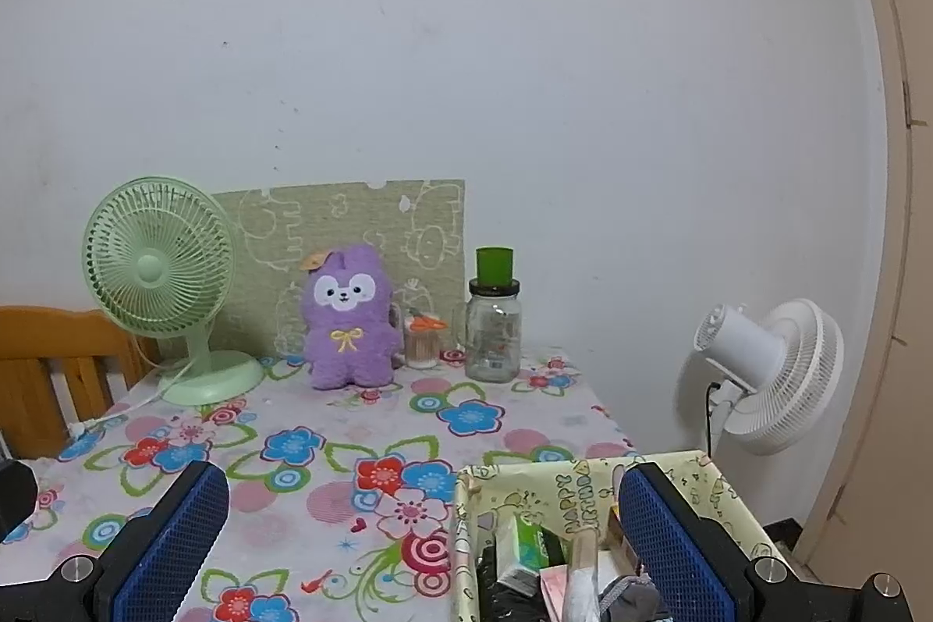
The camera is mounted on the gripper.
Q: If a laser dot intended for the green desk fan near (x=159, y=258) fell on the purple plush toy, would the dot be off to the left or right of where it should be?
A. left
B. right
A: B
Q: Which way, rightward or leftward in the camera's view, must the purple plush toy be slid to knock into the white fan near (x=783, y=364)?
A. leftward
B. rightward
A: B
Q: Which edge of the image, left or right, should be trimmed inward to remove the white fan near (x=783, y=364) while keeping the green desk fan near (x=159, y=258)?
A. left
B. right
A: B
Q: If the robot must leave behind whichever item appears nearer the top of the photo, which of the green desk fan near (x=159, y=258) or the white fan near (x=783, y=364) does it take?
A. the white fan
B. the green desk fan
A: A
